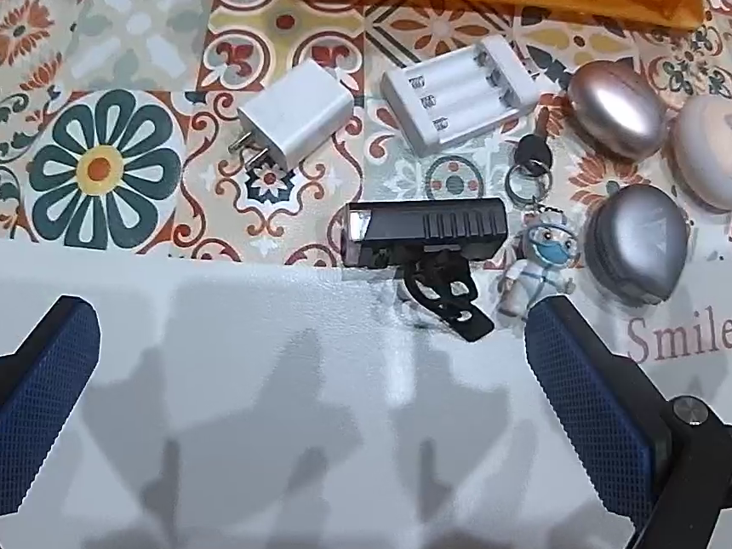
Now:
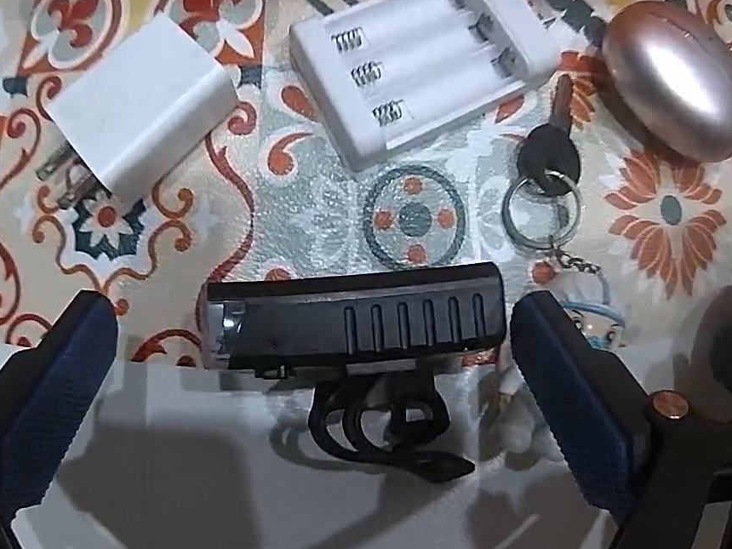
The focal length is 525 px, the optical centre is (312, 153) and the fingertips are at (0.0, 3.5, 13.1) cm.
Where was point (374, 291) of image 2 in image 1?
[438, 208]
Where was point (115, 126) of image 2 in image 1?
[287, 122]
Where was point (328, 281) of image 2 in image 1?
[414, 203]
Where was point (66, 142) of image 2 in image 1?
[250, 132]
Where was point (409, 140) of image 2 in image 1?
[452, 140]
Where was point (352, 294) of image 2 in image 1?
[427, 209]
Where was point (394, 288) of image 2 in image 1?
[449, 207]
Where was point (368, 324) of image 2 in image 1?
[435, 224]
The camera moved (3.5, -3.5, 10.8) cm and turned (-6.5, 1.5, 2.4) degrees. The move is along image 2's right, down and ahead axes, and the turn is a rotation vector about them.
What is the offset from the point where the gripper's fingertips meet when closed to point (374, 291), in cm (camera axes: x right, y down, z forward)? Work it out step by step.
Match in image 1: (438, 208)
Lens distortion: small
With the camera's turn undone = (438, 208) rotated by (6.5, -1.5, -2.4) degrees = (424, 143)
Shift in y = 143 − 291 = -148 px
Pixels from centre = 143 − 153 = -10 px
Depth = (focal length × move down − pixels from centre × move ahead) ÷ shift = (525 × (-3.5) − (-10) × 10.8) ÷ (-148) = (-1837.5 − (-108)) ÷ (-148) = -1729.5 ÷ (-148) = 11.7 cm
Right of the camera = (x − centre x) × depth ÷ focal length = (374 − 312) × 11.7 ÷ 525 = 1.4 cm
Down from the camera = (y − centre y) × depth ÷ focal length = (291 − 153) × 11.7 ÷ 525 = 3.1 cm
From the fingertips = (right, down, depth) − fingertips = (1.4, 3.1, 11.7) − (0.0, 3.5, 13.1) = (1.4, -0.4, -1.4) cm
Between the fingers? yes
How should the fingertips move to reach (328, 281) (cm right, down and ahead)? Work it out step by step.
Match in image 1: (414, 203)
Lens distortion: small
With the camera's turn undone = (414, 203) rotated by (6.5, -1.5, -2.4) degrees = (400, 139)
Shift in y = 139 − 281 = -142 px
Pixels from centre = 139 − 153 = -14 px
Depth = (focal length × move down − pixels from centre × move ahead) ÷ shift = (525 × (-3.5) − (-14) × 10.8) ÷ (-142) = (-1837.5 − (-151.2)) ÷ (-142) = -1686.3 ÷ (-142) = 11.9 cm
Right of the camera = (x − centre x) × depth ÷ focal length = (328 − 312) × 11.9 ÷ 525 = 0.4 cm
Down from the camera = (y − centre y) × depth ÷ focal length = (281 − 153) × 11.9 ÷ 525 = 2.9 cm
From the fingertips = (right, down, depth) − fingertips = (0.4, 2.9, 11.9) − (0.0, 3.5, 13.1) = (0.4, -0.6, -1.2) cm
Between the fingers? yes
